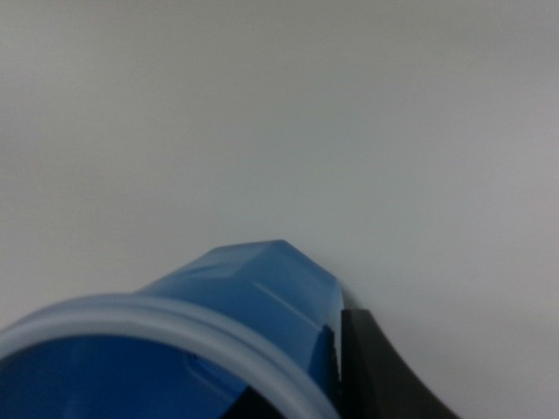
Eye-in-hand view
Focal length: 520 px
Query: What's the z-distance of the surface at (543, 151) from the camera in cm? Number only.
Result: 22.4
Query: For this image, determine the depth of the cup at (221, 338). Use cm. Number only.
Result: 17.1
Query: How far does the camera sit from the surface at (15, 122) in cm? Number only.
Result: 29.8
Query: Less than 9.5 centimetres from the camera: is that where the surface at (471, 291) is? Answer yes or no.
Result: No
Query: Need depth of the surface at (121, 261) from the camera. Use cm. Number only.
Result: 27.5
Query: am i right that the surface at (270, 368) is further from camera than the surface at (183, 54)
Answer yes or no.
Result: No
Query: Looking at this photo, what's the depth of the surface at (418, 326) in cm? Number only.
Result: 23.8
Query: What distance is there between the surface at (418, 326) and the cup at (221, 338) in cm? Number only.
Result: 10.7
